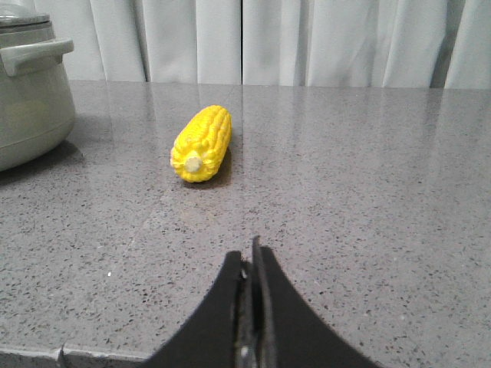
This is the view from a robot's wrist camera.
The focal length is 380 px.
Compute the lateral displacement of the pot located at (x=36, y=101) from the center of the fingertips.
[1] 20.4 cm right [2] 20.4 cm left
2
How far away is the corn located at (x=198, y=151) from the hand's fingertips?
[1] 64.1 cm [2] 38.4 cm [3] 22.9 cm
3
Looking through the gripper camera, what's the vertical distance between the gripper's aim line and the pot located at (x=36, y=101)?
0.8 cm up
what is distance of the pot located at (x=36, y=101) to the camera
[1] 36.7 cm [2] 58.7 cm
1
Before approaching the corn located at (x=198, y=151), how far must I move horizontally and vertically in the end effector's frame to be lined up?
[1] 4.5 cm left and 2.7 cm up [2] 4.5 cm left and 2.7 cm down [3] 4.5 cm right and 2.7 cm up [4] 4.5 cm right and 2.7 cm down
2
